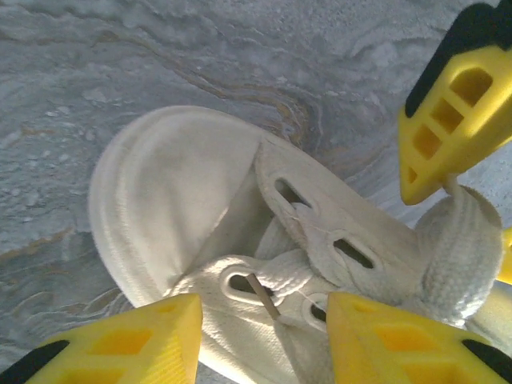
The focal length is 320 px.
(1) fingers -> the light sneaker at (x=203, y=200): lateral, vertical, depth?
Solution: Left 2 centimeters, then up 2 centimeters, then forward 3 centimeters
